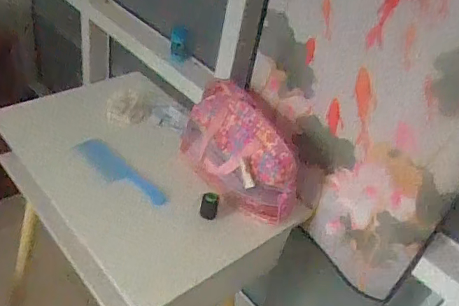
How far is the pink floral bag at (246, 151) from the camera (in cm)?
84.0
